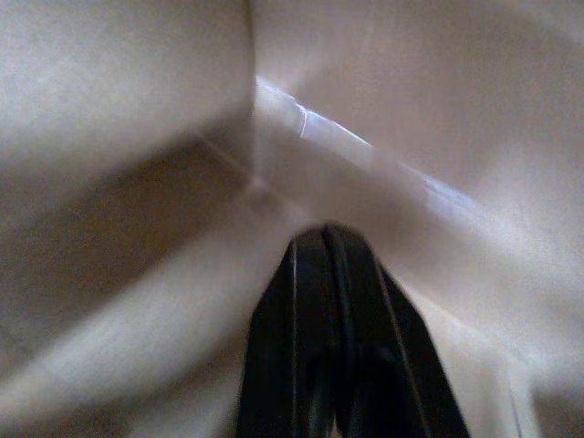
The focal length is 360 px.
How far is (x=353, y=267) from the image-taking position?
2.78 inches

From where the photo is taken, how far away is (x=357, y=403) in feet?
0.20

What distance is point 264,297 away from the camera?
7.2 cm

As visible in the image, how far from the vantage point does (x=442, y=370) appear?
2.38 inches

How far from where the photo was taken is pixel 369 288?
0.07 m

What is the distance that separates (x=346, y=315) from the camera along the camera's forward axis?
0.204ft

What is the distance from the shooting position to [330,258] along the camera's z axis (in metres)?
0.07

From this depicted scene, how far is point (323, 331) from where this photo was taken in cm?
6.0

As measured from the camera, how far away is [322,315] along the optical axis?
0.06m
